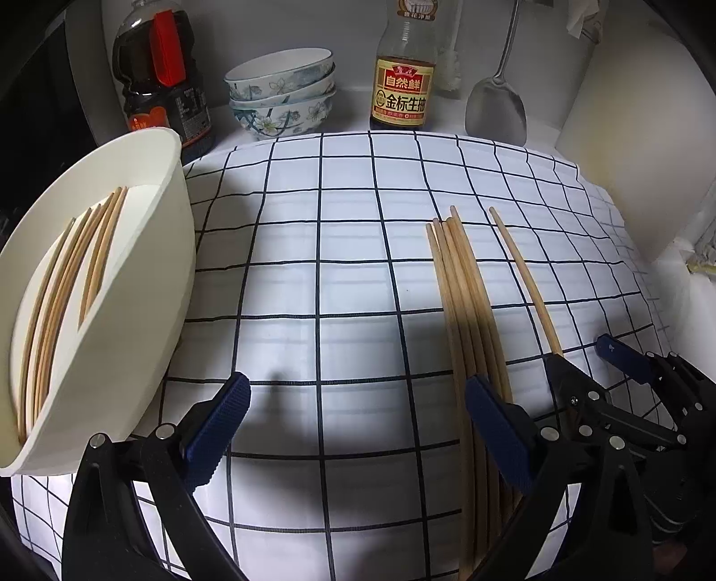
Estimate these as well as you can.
<question>how far is the spot at pixel <452, 253> from the spot at pixel <482, 508> in real life</question>
<answer>Approximately 164 millimetres</answer>
<question>how far is the spot at pixel <213, 328> from the spot at pixel <497, 486> in real life</question>
<answer>Approximately 184 millimetres</answer>
<question>how far is the spot at pixel <299, 416> from the spot at pixel <237, 365> in real life</question>
<answer>Approximately 44 millimetres</answer>
<question>Range to the spot at pixel <237, 365>?</question>
<answer>Approximately 138 millimetres</answer>
<question>Find the depth of the spot at pixel <299, 416>.</question>
<answer>Approximately 127 millimetres</answer>
